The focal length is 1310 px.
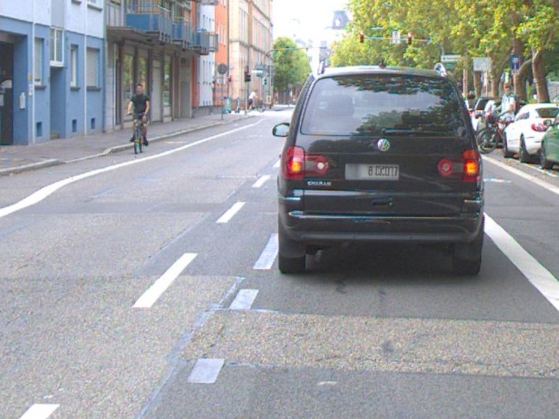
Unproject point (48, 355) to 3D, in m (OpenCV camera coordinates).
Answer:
(-1.33, 0.80, 7.83)

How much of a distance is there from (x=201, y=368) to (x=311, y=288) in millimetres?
3078

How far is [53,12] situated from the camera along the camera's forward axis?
4076 cm

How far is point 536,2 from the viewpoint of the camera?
57.5 m

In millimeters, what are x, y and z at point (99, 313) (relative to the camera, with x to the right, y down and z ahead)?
(-1225, 670, 9221)

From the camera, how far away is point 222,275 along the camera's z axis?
11.1 meters

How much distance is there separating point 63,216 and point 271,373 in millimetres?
9546

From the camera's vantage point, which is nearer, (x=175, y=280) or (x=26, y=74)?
(x=175, y=280)

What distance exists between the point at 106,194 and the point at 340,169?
10292mm

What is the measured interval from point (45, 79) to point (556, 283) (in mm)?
31091

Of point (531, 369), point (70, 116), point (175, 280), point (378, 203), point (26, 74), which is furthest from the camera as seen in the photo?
point (70, 116)

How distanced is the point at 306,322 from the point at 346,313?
61 centimetres

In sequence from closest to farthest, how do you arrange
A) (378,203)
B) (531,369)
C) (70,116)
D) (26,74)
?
(531,369), (378,203), (26,74), (70,116)

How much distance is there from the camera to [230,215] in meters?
16.2

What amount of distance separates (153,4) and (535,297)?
52860mm

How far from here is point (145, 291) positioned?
10120mm

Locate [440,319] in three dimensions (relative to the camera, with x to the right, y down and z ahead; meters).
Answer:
(1.10, 0.72, 9.00)

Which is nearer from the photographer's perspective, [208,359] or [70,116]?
[208,359]

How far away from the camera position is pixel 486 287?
10477 mm

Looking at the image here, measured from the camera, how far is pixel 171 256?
40.2 ft

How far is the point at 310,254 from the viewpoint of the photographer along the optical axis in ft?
36.1

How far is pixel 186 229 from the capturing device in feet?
48.6

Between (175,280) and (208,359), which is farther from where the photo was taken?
(175,280)
